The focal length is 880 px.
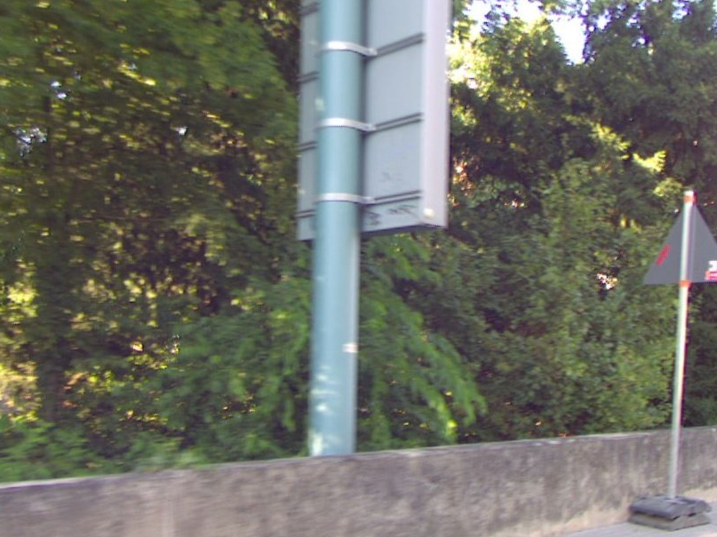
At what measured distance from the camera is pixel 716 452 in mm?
9786

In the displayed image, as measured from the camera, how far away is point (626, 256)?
36.8 feet

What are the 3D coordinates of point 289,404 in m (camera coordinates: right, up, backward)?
(-0.64, -1.20, -8.07)

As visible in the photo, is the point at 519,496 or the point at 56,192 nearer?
the point at 519,496

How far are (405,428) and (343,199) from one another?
3.43m

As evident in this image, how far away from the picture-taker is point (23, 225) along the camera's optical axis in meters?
8.57

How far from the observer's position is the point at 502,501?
6.92m

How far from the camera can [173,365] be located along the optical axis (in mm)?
8271

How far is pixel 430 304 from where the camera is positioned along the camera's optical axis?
9.66m

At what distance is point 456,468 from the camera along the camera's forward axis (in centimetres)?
651

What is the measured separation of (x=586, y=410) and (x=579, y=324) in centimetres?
114

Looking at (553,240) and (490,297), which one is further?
(553,240)

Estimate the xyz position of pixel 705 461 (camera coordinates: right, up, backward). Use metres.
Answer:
(3.56, -1.96, -9.57)

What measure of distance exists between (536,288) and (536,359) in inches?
30.2

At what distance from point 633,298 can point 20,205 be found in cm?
698

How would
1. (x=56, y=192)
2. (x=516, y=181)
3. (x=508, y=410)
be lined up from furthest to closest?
(x=516, y=181), (x=508, y=410), (x=56, y=192)

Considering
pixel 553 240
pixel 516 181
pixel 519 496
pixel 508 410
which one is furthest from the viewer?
pixel 516 181

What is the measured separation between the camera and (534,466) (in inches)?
286

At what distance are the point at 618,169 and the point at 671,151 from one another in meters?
2.35

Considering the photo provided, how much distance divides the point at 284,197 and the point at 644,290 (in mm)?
4861

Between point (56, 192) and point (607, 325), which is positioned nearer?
point (56, 192)

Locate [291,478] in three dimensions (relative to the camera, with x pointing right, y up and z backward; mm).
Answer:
(-408, -1244, -5338)

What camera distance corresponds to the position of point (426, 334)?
349 inches
